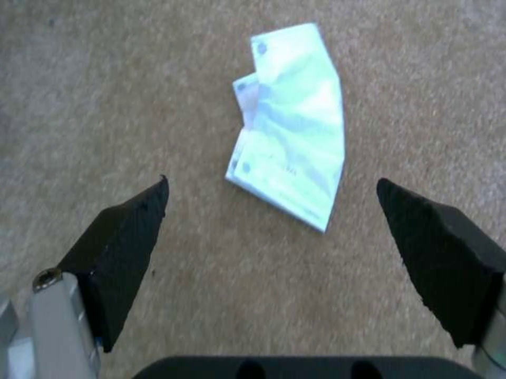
**Question:** How much jaw opening does the mask require? No need to be exact. Answer in a sentence.
**Answer:** Measured across, the mask comes to 86 mm.

**Question:** Camera distance of the mask? No need to be exact. Answer in a sentence.
**Answer:** The mask sits 211 mm from the camera.

